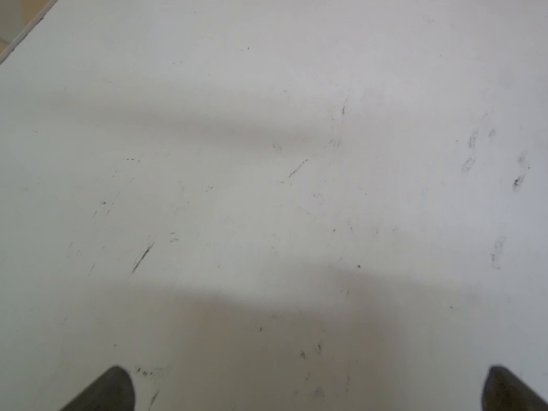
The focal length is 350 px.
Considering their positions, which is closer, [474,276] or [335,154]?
[474,276]

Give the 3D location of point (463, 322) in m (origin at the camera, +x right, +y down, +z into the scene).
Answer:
(0.077, 0.044, 0.138)

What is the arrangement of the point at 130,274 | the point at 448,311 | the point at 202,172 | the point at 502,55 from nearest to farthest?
the point at 448,311 < the point at 130,274 < the point at 202,172 < the point at 502,55

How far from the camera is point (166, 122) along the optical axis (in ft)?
0.670

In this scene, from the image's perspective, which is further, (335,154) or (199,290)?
(335,154)

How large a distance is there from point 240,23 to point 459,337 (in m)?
0.221

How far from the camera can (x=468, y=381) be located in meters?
0.128

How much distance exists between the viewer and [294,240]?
0.162 m

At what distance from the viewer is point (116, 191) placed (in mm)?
185

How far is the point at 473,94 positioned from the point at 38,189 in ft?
0.791

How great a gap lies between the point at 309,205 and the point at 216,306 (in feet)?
0.194

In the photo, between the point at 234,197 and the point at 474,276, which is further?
the point at 234,197

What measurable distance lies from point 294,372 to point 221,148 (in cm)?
10.9

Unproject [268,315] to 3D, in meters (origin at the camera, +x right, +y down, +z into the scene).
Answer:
(-0.001, 0.042, 0.148)

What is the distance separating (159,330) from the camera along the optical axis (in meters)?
0.151

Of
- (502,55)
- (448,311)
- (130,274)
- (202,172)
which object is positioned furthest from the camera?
(502,55)

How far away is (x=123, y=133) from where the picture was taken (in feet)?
0.667

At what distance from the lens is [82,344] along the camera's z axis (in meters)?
0.152

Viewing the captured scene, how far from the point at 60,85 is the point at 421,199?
0.221m

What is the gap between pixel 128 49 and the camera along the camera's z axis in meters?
0.238

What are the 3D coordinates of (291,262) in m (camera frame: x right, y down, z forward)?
(0.009, 0.023, 0.158)

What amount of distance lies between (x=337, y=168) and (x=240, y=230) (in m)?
0.056

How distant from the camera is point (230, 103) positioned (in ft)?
0.678
